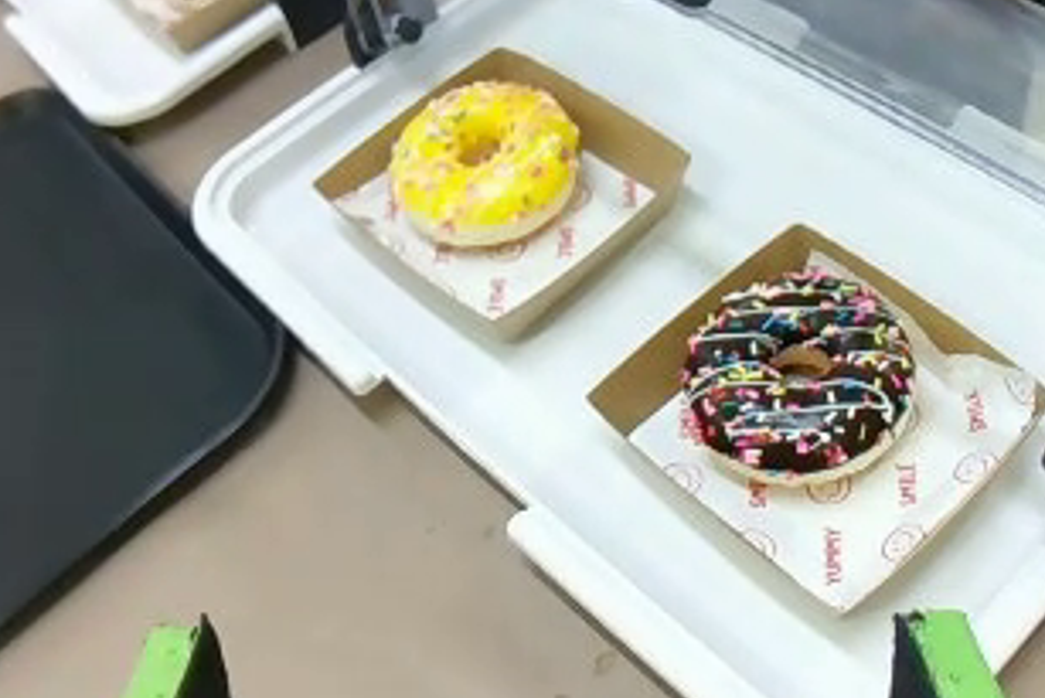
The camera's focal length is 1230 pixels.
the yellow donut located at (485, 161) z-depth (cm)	59
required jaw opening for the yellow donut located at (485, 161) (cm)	10
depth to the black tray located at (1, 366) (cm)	59
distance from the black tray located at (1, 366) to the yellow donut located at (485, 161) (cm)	28
